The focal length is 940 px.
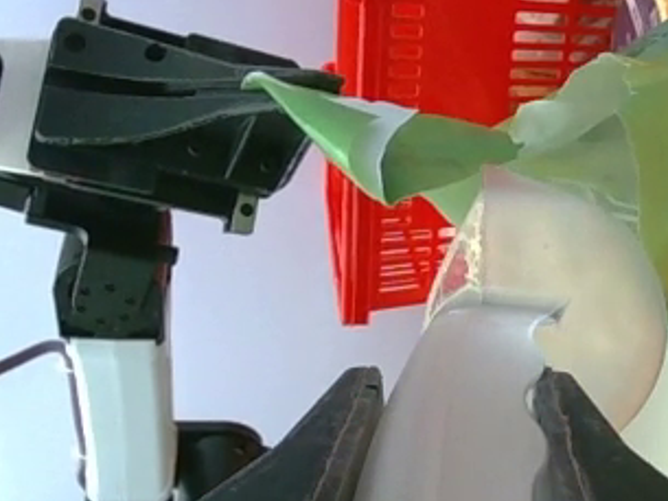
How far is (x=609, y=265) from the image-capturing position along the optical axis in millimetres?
173

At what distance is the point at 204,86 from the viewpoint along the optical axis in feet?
1.211

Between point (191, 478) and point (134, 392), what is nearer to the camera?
point (134, 392)

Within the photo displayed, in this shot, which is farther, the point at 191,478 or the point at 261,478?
the point at 191,478

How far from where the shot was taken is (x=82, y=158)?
0.389 metres

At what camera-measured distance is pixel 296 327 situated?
3.653 ft

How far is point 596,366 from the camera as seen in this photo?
6.42 inches

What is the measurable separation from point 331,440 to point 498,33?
0.672 m

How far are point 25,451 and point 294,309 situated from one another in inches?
13.37

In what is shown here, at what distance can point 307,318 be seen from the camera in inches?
43.80

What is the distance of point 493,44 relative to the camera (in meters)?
0.742

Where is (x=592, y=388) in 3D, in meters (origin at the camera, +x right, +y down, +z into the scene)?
(0.046, 0.024, 0.161)

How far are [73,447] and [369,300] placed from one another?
0.472m

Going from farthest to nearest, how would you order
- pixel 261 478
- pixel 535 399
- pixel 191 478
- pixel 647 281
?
1. pixel 191 478
2. pixel 647 281
3. pixel 535 399
4. pixel 261 478

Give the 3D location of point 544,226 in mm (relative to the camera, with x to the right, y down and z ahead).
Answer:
(40, -5, 176)

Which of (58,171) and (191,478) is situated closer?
(58,171)

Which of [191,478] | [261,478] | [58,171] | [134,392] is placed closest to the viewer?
[261,478]

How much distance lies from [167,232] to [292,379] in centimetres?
60.7

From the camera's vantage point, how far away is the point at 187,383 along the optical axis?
43.94 inches

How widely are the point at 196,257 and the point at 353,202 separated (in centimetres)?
36.1

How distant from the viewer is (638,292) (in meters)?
0.172

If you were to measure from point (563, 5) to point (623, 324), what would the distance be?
0.622 metres

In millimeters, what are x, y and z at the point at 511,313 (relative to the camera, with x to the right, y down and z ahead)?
(30, 11, 157)
